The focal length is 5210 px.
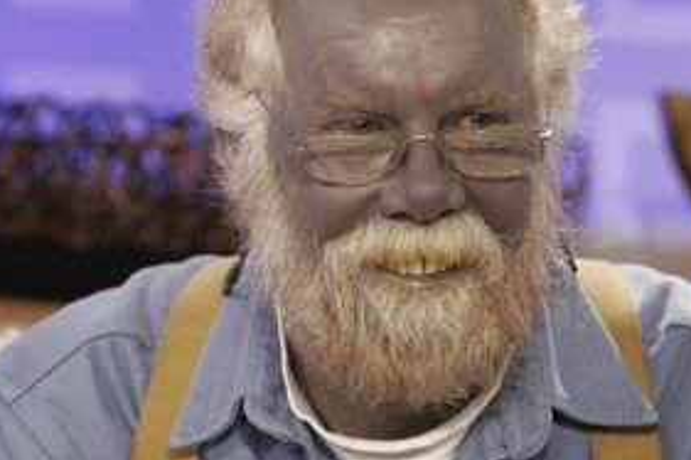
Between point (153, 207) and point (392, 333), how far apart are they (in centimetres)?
379

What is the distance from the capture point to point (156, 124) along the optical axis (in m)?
8.09

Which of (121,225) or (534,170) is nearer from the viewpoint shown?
(534,170)

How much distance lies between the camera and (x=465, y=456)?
4.41 metres

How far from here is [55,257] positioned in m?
8.39

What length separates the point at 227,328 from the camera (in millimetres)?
4622

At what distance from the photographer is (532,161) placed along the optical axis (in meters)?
4.34

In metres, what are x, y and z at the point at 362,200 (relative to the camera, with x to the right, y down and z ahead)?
(0.01, -0.02, 4.26)

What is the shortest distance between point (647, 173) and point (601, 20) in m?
0.29

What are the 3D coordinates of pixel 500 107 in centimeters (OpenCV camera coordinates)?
(13, -10, 430)

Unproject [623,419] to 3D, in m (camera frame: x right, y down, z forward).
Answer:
(0.24, 0.16, 4.43)

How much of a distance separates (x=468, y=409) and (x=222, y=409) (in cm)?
21

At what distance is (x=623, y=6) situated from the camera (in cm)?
947

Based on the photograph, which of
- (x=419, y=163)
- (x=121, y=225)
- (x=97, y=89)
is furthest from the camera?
(x=97, y=89)

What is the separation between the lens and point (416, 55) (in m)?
4.24

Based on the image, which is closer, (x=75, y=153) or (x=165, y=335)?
(x=165, y=335)

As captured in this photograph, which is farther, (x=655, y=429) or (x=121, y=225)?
(x=121, y=225)

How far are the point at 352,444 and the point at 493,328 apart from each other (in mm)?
182

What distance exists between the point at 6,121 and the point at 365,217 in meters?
3.88

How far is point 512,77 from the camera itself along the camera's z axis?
432 cm

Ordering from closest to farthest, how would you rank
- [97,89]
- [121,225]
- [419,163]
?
[419,163] < [121,225] < [97,89]

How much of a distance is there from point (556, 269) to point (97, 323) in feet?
1.37

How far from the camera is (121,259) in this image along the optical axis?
27.1 feet
